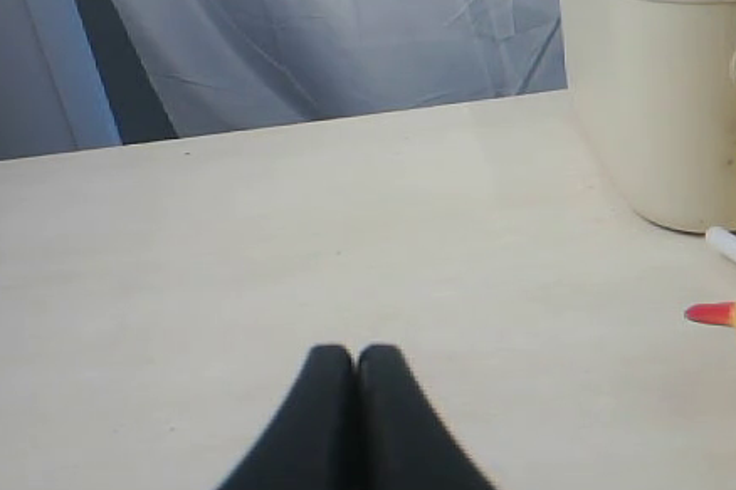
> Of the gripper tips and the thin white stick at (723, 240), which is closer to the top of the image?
the thin white stick at (723, 240)
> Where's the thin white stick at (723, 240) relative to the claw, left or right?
right
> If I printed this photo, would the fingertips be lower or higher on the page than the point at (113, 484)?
higher
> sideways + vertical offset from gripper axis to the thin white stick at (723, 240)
right by 0.203 m, then down by 0.118 m
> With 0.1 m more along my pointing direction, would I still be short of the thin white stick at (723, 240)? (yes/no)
yes
